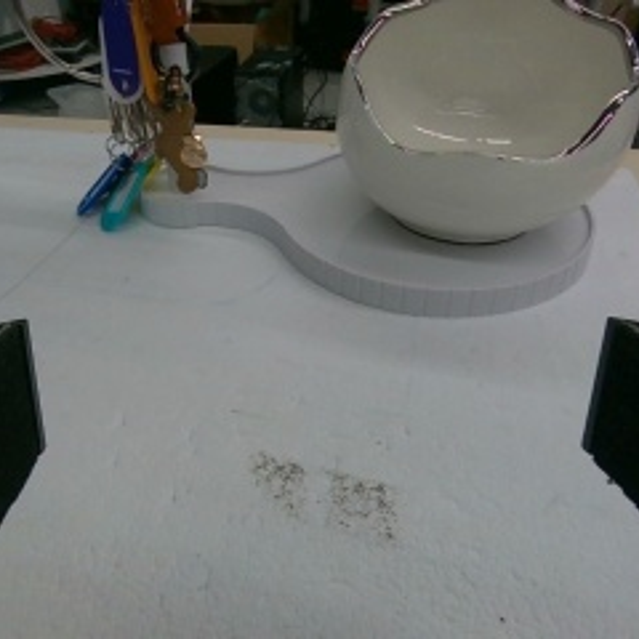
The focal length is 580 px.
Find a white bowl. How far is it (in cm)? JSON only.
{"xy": [491, 86], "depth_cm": 30.7}
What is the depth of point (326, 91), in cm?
215.1
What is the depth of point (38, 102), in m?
2.529
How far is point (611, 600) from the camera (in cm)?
16.3
